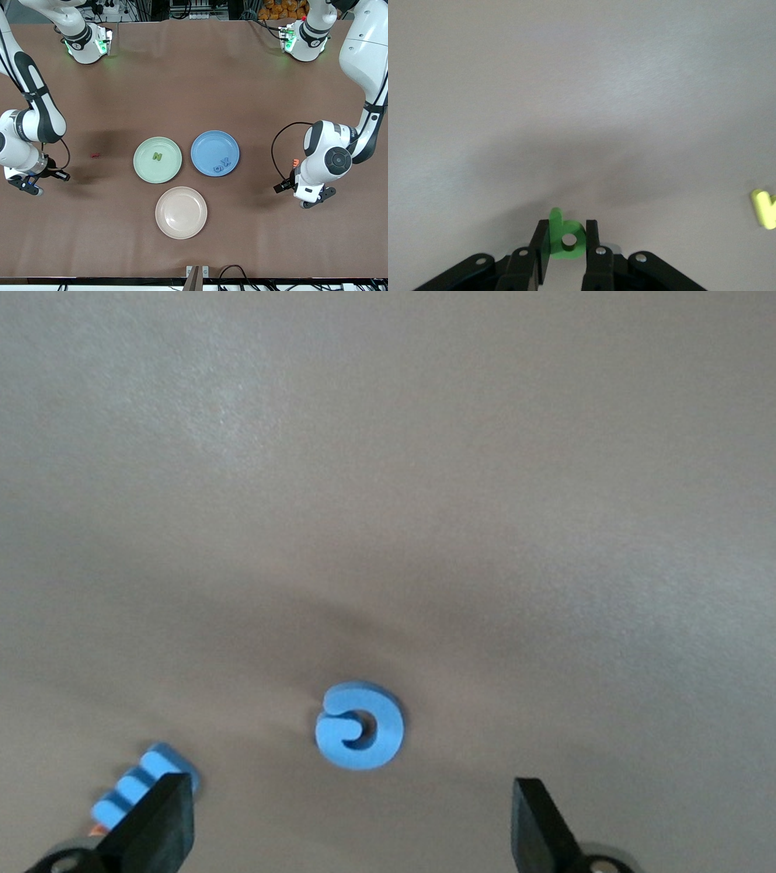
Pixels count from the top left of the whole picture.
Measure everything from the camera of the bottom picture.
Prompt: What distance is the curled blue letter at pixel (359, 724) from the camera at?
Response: 20.4 centimeters.

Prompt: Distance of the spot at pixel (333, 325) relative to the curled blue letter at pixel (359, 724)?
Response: 14.1 centimeters.

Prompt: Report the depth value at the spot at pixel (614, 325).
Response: 18.6 centimeters.

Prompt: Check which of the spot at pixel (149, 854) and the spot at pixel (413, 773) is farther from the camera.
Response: The spot at pixel (413, 773).

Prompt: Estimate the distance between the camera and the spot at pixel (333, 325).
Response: 18.4 centimeters.

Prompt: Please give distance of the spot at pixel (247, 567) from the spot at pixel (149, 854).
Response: 10.2 centimeters.

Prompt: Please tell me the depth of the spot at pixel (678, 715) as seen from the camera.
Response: 21.0 centimeters.

